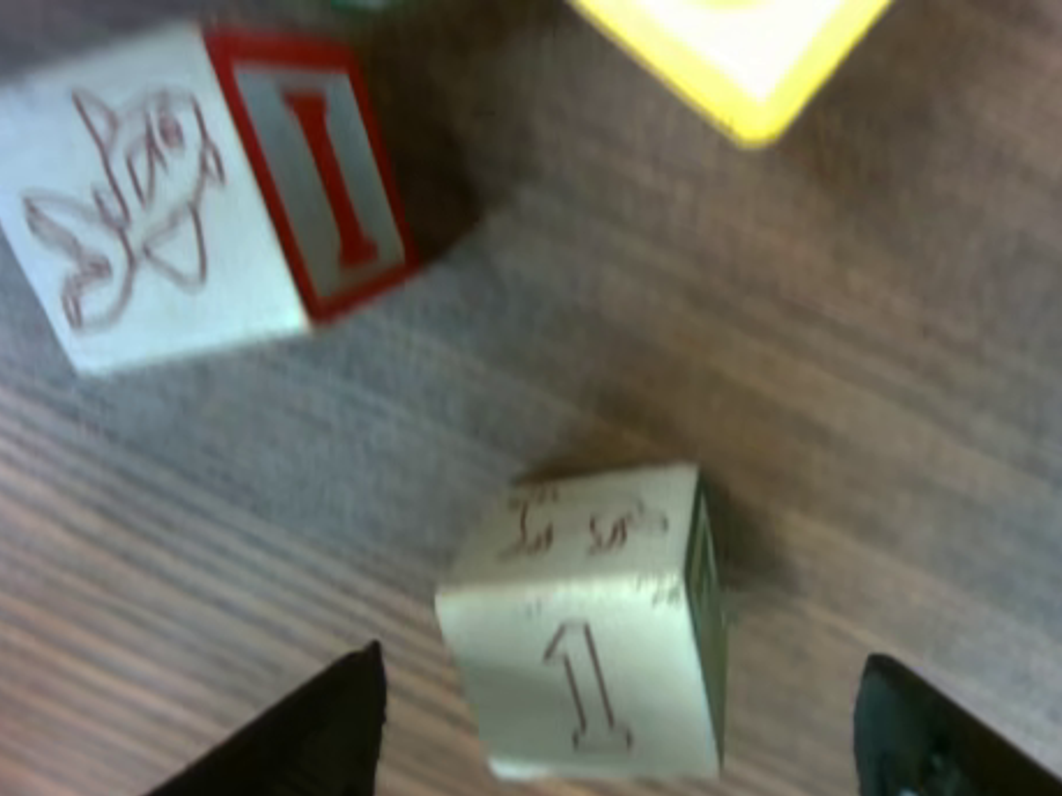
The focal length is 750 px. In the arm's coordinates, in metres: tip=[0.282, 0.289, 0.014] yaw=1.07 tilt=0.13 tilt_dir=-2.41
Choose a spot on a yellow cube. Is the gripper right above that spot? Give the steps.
Yellow cube: pixel (732, 49)
Spot straight below the gripper: (618, 689)
Error right in the image: about 0.009 m
Error up in the image: about 0.072 m
Image right, in the arm's axes = (cos(yaw), sin(yaw)) = (cos(1.07), sin(1.07)) = (0.480, 0.877)
Image up, in the arm's axes = (-sin(yaw), cos(yaw)) = (-0.877, 0.480)
Move = error right * image right + error up * image up = 0.009 * (0.480, 0.877) + 0.072 * (-0.877, 0.480) = (-0.059, 0.042) m
Goal = tip + move = (0.282, 0.289) + (-0.059, 0.042) = (0.223, 0.331) m
Length of the move = sqrt((-0.059)^2 + 0.042^2) = 0.072 m
Lined up (within 0.02 m)? 0.072 >= 0.02, so no
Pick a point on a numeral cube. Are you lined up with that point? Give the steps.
Numeral cube: pixel (584, 625)
Spot straight below the gripper: (618, 689)
Error right in the image: about -0.003 m
Error up in the image: about 0.014 m
Image right, in the arm's axes = (cos(yaw), sin(yaw)) = (cos(1.07), sin(1.07)) = (0.480, 0.877)
Image up, in the arm's axes = (-sin(yaw), cos(yaw)) = (-0.877, 0.480)
Move = error right * image right + error up * image up = -0.003 * (0.480, 0.877) + 0.014 * (-0.877, 0.480) = (-0.014, 0.004) m
Goal = tip + move = (0.282, 0.289) + (-0.014, 0.004) = (0.268, 0.293) m
Length of the move = sqrt((-0.014)^2 + 0.004^2) = 0.015 m
Lined up (within 0.02 m)? 0.015 < 0.02, so yes
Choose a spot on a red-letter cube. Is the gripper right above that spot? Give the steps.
Red-letter cube: pixel (177, 186)
Spot straight below the gripper: (618, 689)
Error right in the image: about -0.042 m
Error up in the image: about 0.060 m
Image right, in the arm's axes = (cos(yaw), sin(yaw)) = (cos(1.07), sin(1.07)) = (0.480, 0.877)
Image up, in the arm's axes = (-sin(yaw), cos(yaw)) = (-0.877, 0.480)
Move = error right * image right + error up * image up = -0.042 * (0.480, 0.877) + 0.060 * (-0.877, 0.480) = (-0.073, -0.008) m
Goal = tip + move = (0.282, 0.289) + (-0.073, -0.008) = (0.209, 0.281) m
Length of the move = sqrt((-0.073)^2 + (-0.008)^2) = 0.073 m
Lined up (within 0.02 m)? 0.073 >= 0.02, so no
